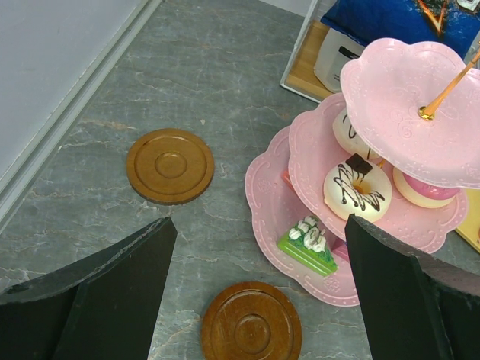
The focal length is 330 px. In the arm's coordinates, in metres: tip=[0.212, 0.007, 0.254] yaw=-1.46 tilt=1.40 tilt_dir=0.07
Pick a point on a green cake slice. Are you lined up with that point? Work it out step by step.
Green cake slice: pixel (302, 242)
Spot straight below the gripper: (213, 309)
Offset right in the image ≈ 0.094 m
Offset up in the image ≈ 0.072 m
Image right, in the arm's axes = (cos(yaw), sin(yaw)) = (cos(-1.46), sin(-1.46)) = (0.111, -0.994)
Image up, in the arm's axes = (-sin(yaw), cos(yaw)) = (0.994, 0.111)
Move = offset right × image right + offset up × image up = 0.094 × (0.111, -0.994) + 0.072 × (0.994, 0.111) = (0.082, -0.085) m
New position = tip + move = (0.212, 0.007) + (0.082, -0.085) = (0.294, -0.078) m
Length of the move = √(0.082² + (-0.085)²) = 0.118 m
Lined up (within 0.02 m)? 0.118 ≥ 0.02, so no
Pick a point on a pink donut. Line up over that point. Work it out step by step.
Pink donut: pixel (425, 194)
Spot straight below the gripper: (213, 309)
Offset right in the image ≈ 0.197 m
Offset up in the image ≈ 0.097 m
Image right, in the arm's axes = (cos(yaw), sin(yaw)) = (cos(-1.46), sin(-1.46)) = (0.111, -0.994)
Image up, in the arm's axes = (-sin(yaw), cos(yaw)) = (0.994, 0.111)
Move = offset right × image right + offset up × image up = 0.197 × (0.111, -0.994) + 0.097 × (0.994, 0.111) = (0.118, -0.185) m
New position = tip + move = (0.212, 0.007) + (0.118, -0.185) = (0.330, -0.178) m
Length of the move = √(0.118² + (-0.185)²) = 0.219 m
Lined up to begin with (within 0.02 m)? 0.219 ≥ 0.02, so no
